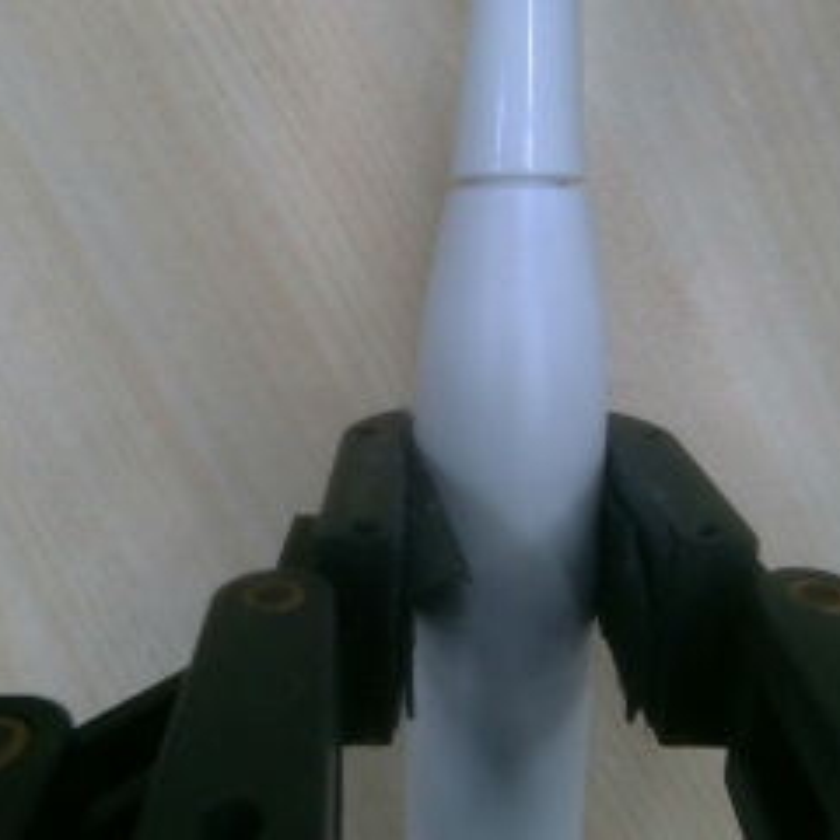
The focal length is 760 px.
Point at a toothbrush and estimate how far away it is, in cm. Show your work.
Location: (509, 390)
Edges: (414, 418), (603, 421)
Apparent span = √((603 − 414)² + (421 − 418)²) = 189 px
Actual span ≈ 2.2 cm
Depth = focal length × actual span ÷ apparent span = 760 × 2.2 ÷ 189 = 8.8 cm
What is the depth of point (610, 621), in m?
0.09
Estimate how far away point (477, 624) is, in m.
0.09
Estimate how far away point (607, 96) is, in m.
0.12
